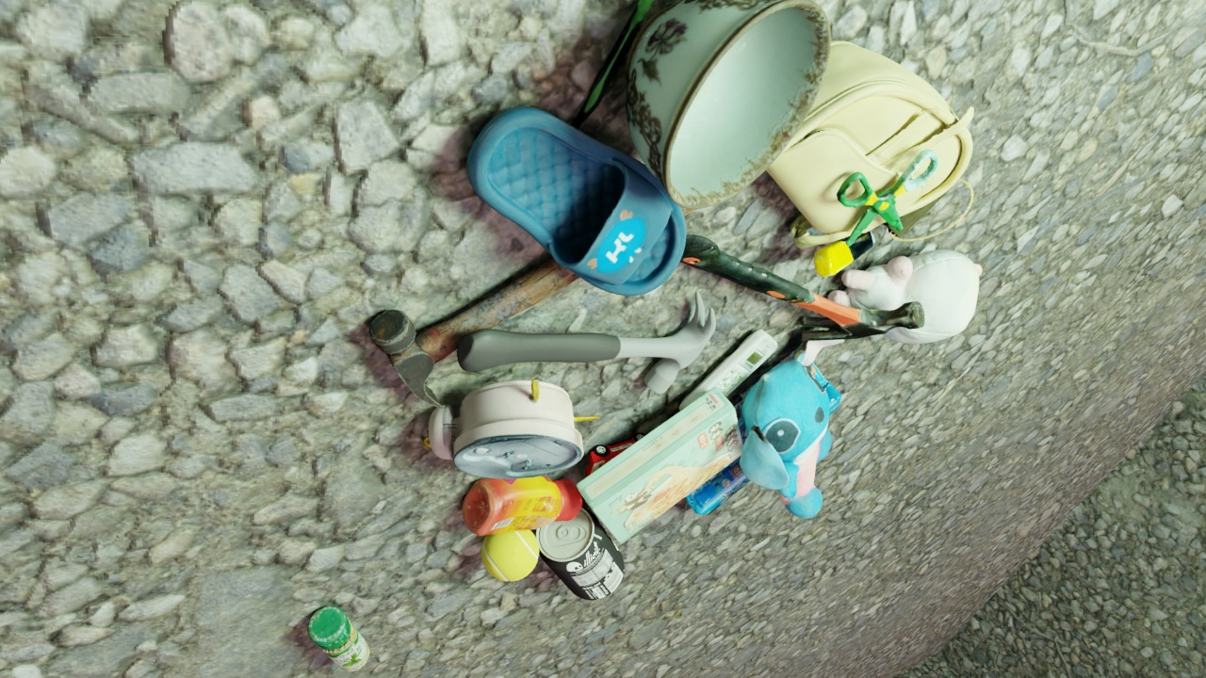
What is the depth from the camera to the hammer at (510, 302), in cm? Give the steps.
Edges: (369, 337), (713, 317)
True size parallel to the image plane ≈ 29.6 cm
Apparent size = √((713 − 369)² + (337 − 317)²) = 345 px
Focal length ≈ 860 px
Depth = focal length × true size ÷ apparent size = 860 × 29.6 ÷ 345 = 73.8 cm
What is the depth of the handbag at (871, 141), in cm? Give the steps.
Edges: (892, 59), (799, 246)
True size parallel to the image plane ≈ 19.0 cm
Apparent size = √((892 − 799)² + (246 − 59)²) = 209 px
Depth = focal length × true size ÷ apparent size = 860 × 19.0 ÷ 209 = 78.2 cm
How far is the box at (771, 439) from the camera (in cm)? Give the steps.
Edges: (808, 341), (807, 518)
True size parallel to the image plane ≈ 23.0 cm
Apparent size = √((808 − 807)² + (518 − 341)²) = 177 px
Depth = focal length × true size ÷ apparent size = 860 × 23.0 ÷ 177 = 111.8 cm
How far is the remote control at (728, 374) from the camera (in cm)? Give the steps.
Edges: (680, 410), (764, 331)
True size parallel to the image plane ≈ 13.4 cm
Apparent size = √((764 − 680)² + (410 − 331)²) = 115 px
Depth = focal length × true size ÷ apparent size = 860 × 13.4 ÷ 115 = 100.2 cm
